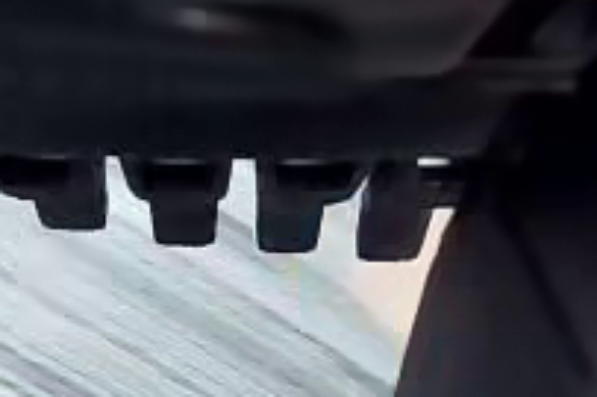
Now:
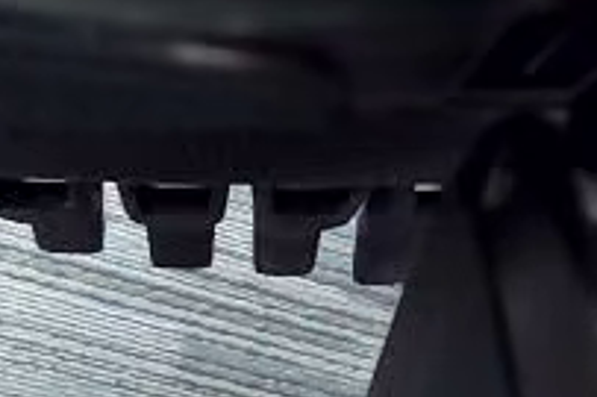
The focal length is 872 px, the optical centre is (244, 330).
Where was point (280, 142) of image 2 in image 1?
on the gripper
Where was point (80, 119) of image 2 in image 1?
on the gripper
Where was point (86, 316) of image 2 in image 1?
out of view
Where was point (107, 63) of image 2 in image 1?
on the gripper
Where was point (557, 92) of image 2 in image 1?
on the gripper
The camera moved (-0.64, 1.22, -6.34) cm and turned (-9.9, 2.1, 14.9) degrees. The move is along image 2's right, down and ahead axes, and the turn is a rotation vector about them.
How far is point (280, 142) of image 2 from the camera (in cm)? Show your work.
Same point in image 1: it moves with the camera, so can't triangulate
Depth ≈ 6.4 cm
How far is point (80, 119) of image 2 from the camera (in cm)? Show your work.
Same point in image 1: it moves with the camera, so can't triangulate
Depth ≈ 6.2 cm
